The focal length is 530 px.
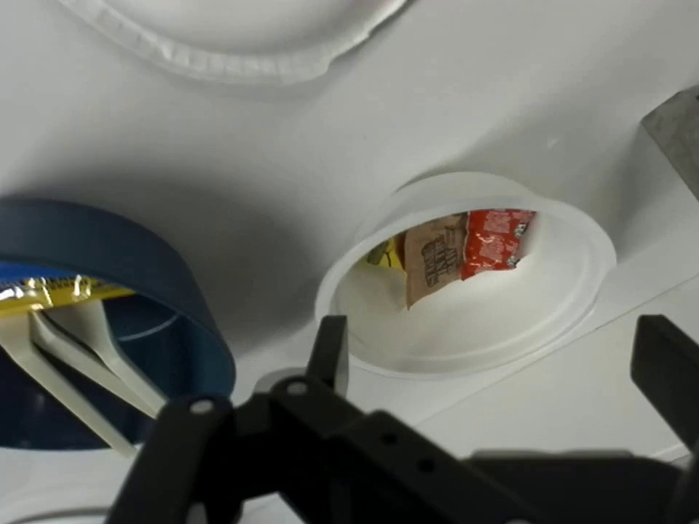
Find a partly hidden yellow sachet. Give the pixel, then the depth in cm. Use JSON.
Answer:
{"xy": [390, 254], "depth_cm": 29.2}

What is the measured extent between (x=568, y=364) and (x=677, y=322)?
0.093 m

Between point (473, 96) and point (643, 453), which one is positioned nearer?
point (473, 96)

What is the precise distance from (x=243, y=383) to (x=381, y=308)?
0.163m

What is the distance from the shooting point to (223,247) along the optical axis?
0.994ft

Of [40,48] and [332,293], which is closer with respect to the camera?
[40,48]

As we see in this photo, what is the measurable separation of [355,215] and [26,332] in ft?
0.604

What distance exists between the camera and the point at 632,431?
22.94 inches

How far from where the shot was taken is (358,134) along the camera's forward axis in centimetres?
25.2

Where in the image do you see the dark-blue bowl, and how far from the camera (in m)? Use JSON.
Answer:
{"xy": [136, 232], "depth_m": 0.273}

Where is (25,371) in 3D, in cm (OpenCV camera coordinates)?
(-17.3, 5.9, 30.2)

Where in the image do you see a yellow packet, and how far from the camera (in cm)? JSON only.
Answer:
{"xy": [34, 298], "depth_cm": 28.6}

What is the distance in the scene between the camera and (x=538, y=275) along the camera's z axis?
317mm

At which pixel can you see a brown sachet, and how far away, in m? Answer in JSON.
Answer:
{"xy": [436, 261], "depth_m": 0.308}

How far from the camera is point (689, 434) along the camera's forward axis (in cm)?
12.3

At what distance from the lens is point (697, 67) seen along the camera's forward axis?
9.33 inches

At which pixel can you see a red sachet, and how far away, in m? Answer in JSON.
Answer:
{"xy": [496, 242], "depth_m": 0.296}

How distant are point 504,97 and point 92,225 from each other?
0.198 metres

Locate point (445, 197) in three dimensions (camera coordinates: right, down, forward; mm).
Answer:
(43, -29, 234)

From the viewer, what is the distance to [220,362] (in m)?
0.295

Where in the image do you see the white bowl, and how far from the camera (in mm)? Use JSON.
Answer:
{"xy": [478, 321], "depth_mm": 334}

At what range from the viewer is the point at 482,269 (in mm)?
316

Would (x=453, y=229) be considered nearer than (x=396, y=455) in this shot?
No
